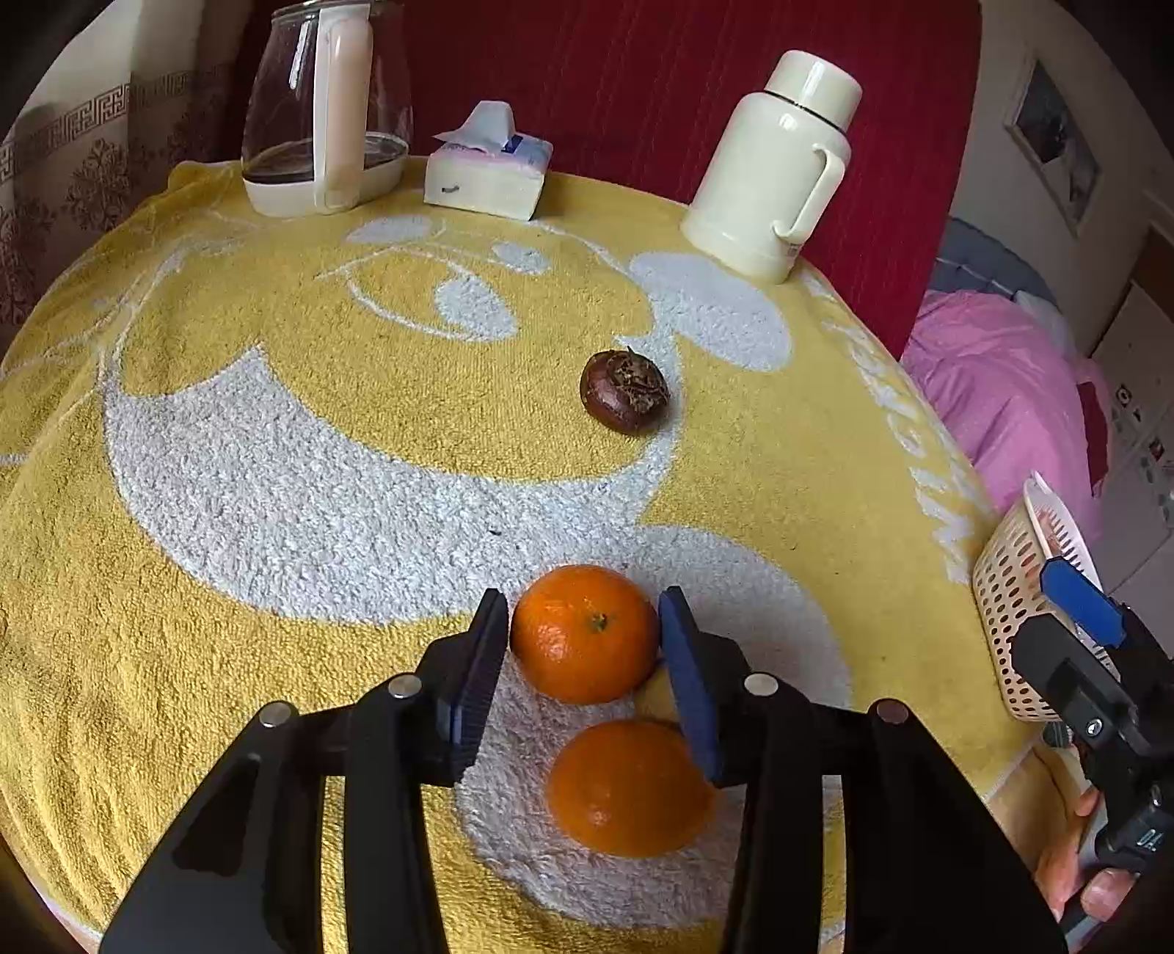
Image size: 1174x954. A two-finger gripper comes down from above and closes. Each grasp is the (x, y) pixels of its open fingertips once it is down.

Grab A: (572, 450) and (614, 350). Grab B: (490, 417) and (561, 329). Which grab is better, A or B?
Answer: A

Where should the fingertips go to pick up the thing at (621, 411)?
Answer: [[561, 371], [679, 422]]

